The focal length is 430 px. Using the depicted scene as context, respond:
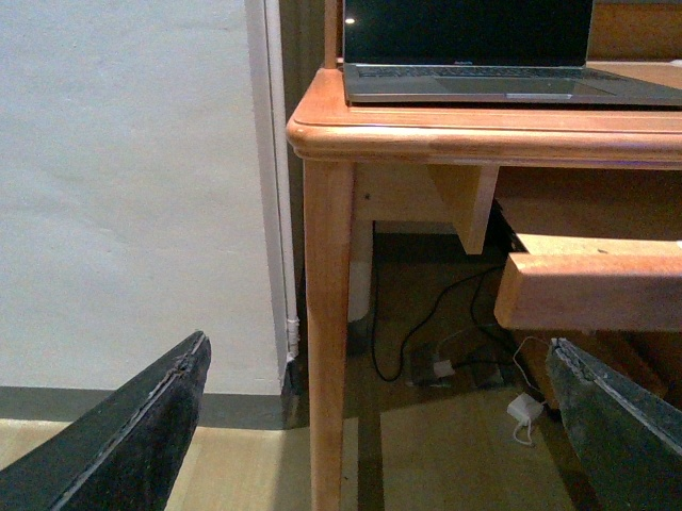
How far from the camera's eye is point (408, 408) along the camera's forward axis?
39.82 inches

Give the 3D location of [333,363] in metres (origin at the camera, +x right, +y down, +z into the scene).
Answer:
(-0.008, 0.105, 0.439)

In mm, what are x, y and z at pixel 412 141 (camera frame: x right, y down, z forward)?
(50, -83, 294)

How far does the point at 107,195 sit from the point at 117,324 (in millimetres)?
262

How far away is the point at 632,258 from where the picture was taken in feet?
0.88

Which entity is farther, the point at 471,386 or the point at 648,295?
the point at 471,386

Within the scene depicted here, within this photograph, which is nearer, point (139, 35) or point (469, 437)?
point (139, 35)

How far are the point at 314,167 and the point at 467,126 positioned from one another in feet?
0.37

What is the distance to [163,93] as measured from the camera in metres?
0.57

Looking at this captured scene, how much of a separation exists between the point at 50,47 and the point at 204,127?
20.8cm

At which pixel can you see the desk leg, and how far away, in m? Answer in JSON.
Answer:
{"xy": [328, 319], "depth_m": 0.406}

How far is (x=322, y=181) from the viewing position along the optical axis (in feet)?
1.08

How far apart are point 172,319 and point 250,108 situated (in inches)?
16.39

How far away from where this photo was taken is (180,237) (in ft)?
2.26

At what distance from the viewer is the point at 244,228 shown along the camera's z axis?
684 mm

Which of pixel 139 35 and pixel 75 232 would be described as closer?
pixel 139 35

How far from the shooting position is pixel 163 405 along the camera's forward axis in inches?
3.06

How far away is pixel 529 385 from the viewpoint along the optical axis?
3.443 feet
